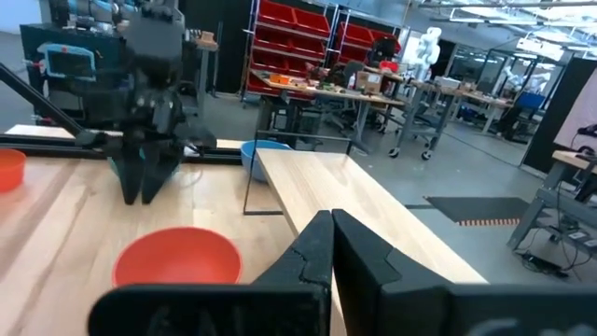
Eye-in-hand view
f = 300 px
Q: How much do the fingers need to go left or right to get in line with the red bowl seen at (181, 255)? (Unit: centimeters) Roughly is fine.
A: About 18 cm to the left, I think.
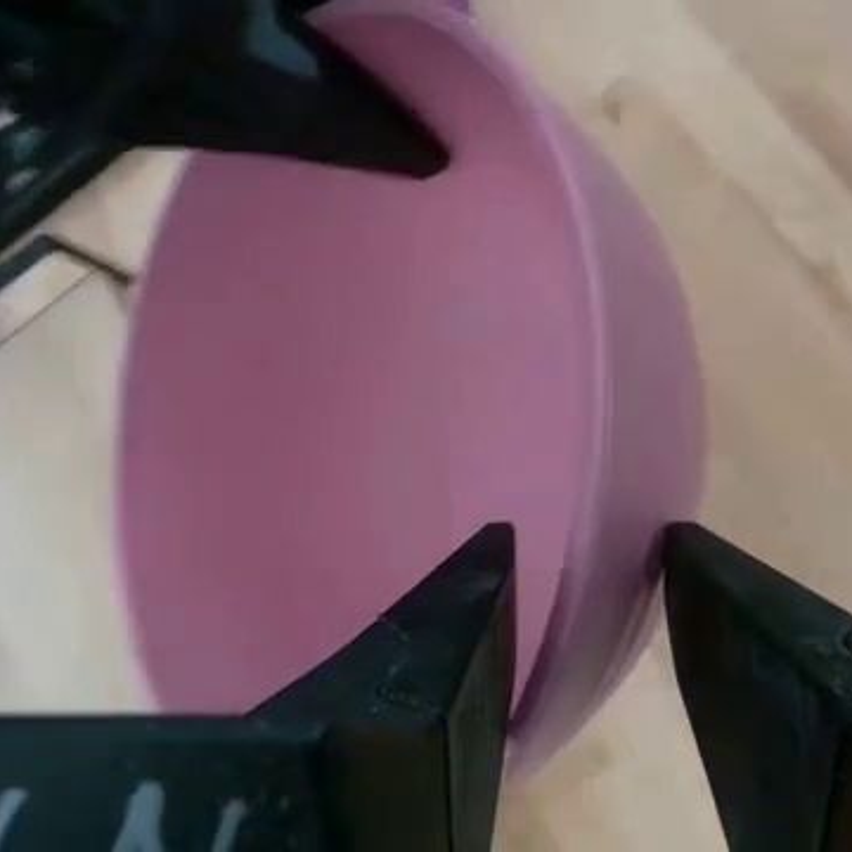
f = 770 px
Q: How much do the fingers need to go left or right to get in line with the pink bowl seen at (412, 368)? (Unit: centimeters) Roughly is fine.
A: About 4 cm to the left, I think.
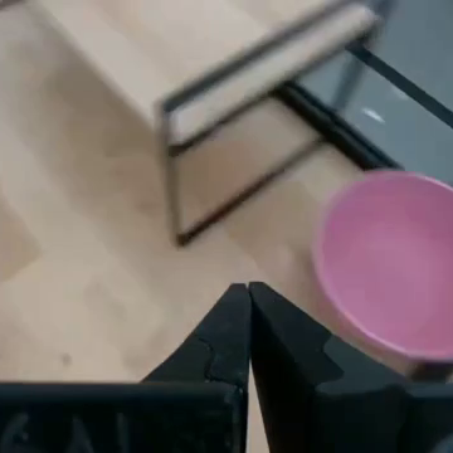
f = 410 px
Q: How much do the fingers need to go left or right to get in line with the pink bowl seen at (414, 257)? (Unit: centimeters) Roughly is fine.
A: About 18 cm to the right, I think.
